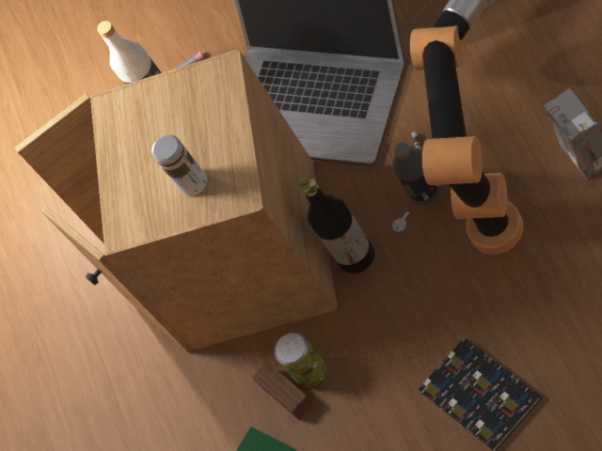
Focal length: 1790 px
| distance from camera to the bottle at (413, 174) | 3.4 meters |
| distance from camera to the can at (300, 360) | 3.3 meters |
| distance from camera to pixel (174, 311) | 3.4 meters |
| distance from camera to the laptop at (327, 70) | 3.7 meters |
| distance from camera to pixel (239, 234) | 3.1 meters |
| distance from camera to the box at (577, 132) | 3.3 meters |
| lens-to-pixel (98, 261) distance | 3.2 meters |
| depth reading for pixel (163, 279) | 3.2 meters |
